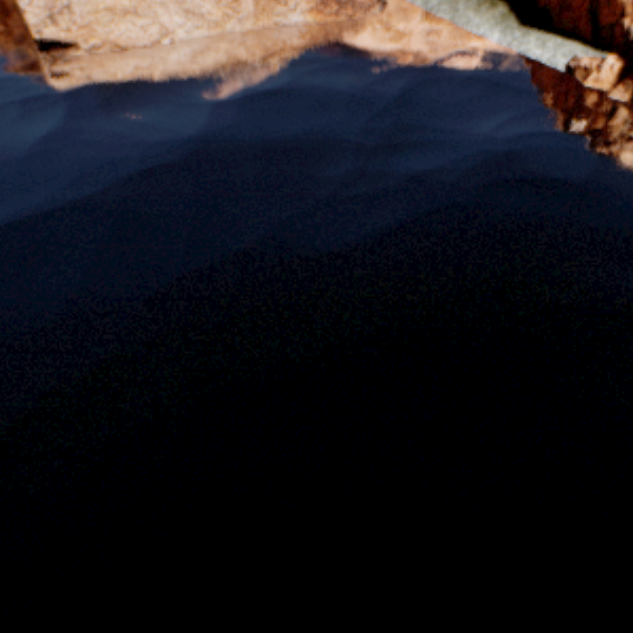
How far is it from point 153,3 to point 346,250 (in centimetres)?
1553

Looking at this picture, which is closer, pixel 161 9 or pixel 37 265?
pixel 37 265

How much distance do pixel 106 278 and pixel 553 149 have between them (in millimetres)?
11535

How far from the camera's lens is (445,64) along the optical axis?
23.2m

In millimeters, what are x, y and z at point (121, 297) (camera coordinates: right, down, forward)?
(-3532, -325, 13913)

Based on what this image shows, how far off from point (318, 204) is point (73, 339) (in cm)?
618

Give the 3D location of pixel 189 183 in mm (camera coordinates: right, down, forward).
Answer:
(-2850, -3157, 17427)

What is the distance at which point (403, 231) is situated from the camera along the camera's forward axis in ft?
49.2

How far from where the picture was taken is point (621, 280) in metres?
12.9

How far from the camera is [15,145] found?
1965 centimetres

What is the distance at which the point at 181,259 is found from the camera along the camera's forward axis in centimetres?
1481

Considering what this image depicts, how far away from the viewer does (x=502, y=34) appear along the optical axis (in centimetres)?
2502

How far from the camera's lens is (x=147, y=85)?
22.6m

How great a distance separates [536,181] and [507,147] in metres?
2.02

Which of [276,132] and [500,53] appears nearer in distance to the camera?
[276,132]

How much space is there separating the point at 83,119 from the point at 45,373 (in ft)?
35.1

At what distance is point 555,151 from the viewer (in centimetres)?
1762

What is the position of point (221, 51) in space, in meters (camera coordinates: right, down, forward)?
(-2.97, -8.98, 24.90)

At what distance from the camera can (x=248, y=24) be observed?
87.2 feet

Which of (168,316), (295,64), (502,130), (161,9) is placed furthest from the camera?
(161,9)

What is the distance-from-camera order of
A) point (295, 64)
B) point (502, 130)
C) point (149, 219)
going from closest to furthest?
point (149, 219) → point (502, 130) → point (295, 64)

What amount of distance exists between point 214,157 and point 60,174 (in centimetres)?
359

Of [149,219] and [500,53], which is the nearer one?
[149,219]
